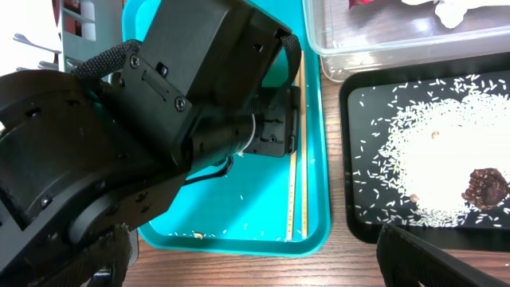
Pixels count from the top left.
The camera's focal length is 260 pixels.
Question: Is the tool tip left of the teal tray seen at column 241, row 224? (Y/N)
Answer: N

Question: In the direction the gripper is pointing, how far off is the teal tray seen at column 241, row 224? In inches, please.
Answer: Something like 8.3 in.

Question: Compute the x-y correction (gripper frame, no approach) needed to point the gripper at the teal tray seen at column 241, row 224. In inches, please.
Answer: Move 0.7 in left and 7.3 in down.

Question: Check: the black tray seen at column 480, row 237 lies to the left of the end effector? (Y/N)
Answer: N

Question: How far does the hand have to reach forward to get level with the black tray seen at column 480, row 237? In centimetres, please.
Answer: 13.3 cm forward.

